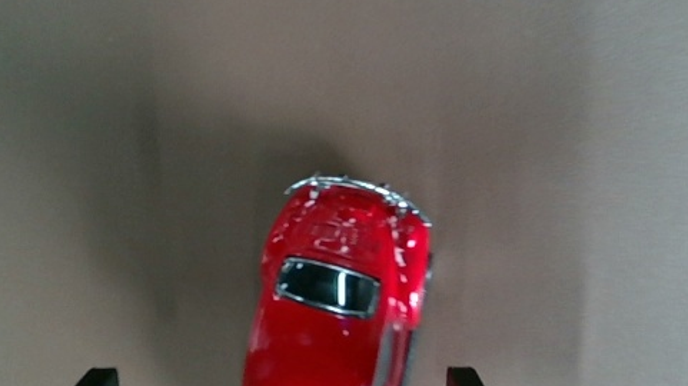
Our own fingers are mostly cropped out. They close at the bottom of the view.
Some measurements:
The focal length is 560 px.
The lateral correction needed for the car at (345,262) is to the right.
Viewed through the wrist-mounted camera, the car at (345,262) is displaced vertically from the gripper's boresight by 0.04 m up.
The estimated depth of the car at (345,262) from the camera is 0.13 m.
